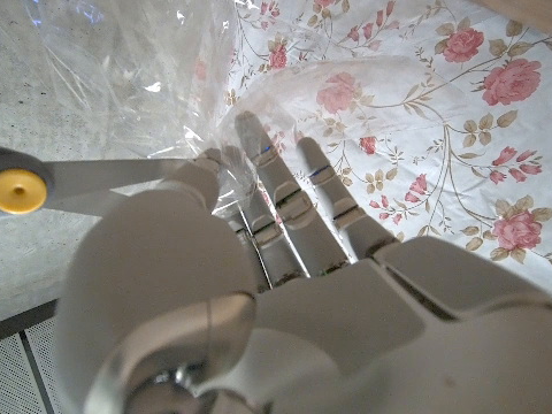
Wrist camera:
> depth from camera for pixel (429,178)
About 0.512 m.
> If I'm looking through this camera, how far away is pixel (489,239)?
About 0.469 m.
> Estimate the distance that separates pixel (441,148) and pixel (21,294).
About 1.608 m.
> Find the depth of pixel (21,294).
About 1.041 m.
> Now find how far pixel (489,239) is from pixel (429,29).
About 0.346 m.
